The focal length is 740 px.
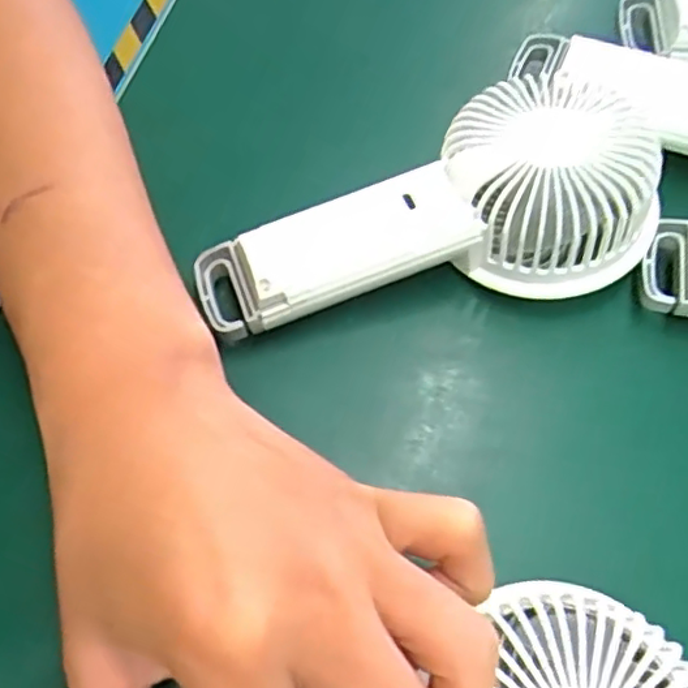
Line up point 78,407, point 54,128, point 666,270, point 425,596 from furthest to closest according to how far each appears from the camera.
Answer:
point 666,270 → point 54,128 → point 78,407 → point 425,596

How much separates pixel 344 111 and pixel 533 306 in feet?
1.26

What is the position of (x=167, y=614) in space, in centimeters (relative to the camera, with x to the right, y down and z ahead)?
(-4.1, 6.3, 17.3)

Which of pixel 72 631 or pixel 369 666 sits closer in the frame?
pixel 369 666

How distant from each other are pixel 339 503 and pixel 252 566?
0.04 meters

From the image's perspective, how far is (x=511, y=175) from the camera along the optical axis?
0.889ft

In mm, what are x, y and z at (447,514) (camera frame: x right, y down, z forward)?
(29, 48, 209)

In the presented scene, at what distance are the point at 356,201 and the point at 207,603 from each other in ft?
0.55

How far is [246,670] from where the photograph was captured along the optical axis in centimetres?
16.5

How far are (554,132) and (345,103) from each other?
0.36m

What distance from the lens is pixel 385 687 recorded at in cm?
17.1

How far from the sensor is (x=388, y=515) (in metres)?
0.21

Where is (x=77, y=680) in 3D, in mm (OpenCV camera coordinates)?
(-71, 90, 198)

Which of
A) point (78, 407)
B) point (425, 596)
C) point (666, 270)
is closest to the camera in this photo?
point (425, 596)

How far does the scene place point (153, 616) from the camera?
0.18 m

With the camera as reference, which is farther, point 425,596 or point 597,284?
point 597,284

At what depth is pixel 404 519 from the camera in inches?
8.28

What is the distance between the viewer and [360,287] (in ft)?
0.92

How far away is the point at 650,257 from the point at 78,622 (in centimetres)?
23.9

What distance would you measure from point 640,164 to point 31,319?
24.8 cm

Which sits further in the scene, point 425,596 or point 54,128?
point 54,128

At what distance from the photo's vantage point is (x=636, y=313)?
0.29 m

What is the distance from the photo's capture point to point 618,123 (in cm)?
28.9
